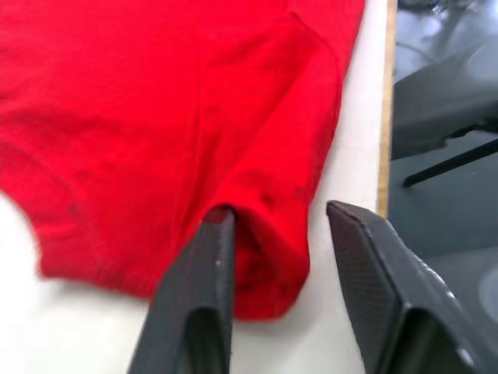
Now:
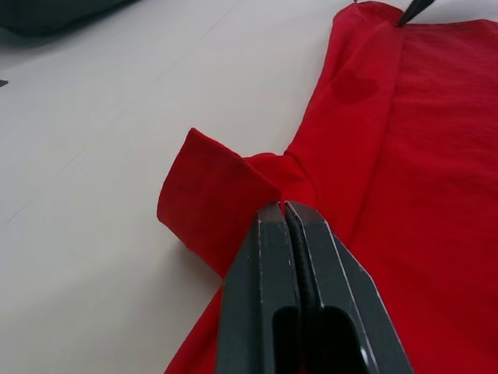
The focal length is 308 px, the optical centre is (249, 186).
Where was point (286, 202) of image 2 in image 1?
on the gripper
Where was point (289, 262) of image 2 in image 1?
on the gripper
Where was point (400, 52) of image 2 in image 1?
out of view
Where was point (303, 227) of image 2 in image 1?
on the gripper
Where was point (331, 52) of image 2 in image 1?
out of view
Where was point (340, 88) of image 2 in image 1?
out of view
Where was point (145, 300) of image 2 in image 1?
out of view
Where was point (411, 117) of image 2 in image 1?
out of view
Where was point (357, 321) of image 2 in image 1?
on the gripper
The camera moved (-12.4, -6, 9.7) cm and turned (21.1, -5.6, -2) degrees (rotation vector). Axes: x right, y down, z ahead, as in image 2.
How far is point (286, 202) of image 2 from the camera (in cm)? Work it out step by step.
Match in image 1: it moves with the camera, so can't triangulate
Estimated depth: about 9.3 cm
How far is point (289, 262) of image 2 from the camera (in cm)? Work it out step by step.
Match in image 1: it moves with the camera, so can't triangulate
Estimated depth: about 6.4 cm
